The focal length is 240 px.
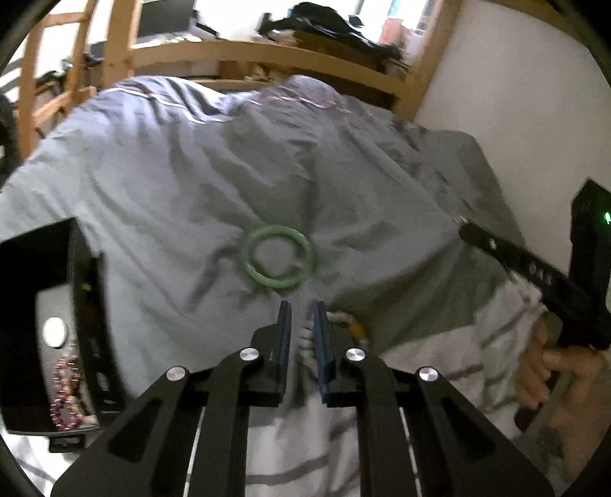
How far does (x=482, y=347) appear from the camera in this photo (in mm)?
201

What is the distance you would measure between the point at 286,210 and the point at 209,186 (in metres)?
0.102

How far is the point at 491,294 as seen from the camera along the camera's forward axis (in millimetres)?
219

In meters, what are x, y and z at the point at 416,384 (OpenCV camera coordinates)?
(0.038, 0.044, 0.065)

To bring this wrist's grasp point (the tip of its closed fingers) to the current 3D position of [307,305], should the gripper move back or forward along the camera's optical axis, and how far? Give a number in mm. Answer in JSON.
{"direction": "forward", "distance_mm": 85}

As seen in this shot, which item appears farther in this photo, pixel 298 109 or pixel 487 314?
pixel 298 109

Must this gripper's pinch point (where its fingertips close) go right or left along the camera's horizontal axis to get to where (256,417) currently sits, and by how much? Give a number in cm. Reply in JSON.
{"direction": "left", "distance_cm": 3.6}

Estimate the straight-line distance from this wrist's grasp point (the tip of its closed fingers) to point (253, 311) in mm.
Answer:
93

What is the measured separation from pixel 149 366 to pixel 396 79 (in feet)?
3.501

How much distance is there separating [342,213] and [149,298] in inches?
8.92

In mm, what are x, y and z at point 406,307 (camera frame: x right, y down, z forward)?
(101, 51, 213)

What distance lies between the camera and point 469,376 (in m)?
0.170

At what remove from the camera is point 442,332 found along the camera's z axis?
0.201 meters

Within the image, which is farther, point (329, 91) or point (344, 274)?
point (329, 91)

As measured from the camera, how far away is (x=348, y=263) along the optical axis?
9.21 inches

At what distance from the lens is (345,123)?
0.436m

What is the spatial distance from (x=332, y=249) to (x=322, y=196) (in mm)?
81

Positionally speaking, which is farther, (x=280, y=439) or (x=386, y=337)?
(x=386, y=337)

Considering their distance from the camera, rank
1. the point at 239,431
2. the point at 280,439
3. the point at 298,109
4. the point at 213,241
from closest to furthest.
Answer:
the point at 239,431, the point at 280,439, the point at 213,241, the point at 298,109

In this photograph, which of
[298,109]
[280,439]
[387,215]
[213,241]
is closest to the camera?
[280,439]

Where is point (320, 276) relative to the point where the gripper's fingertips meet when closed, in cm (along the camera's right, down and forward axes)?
(1.8, -1.4, 10.6)

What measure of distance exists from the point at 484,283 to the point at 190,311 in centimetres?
32.5

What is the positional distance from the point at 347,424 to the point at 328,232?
19.5cm

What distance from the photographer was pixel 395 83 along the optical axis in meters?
0.699

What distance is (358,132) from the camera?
44.0 centimetres

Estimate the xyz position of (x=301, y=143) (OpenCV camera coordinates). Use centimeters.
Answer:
(-0.4, -16.3, 32.0)

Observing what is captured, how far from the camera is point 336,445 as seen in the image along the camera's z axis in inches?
5.41
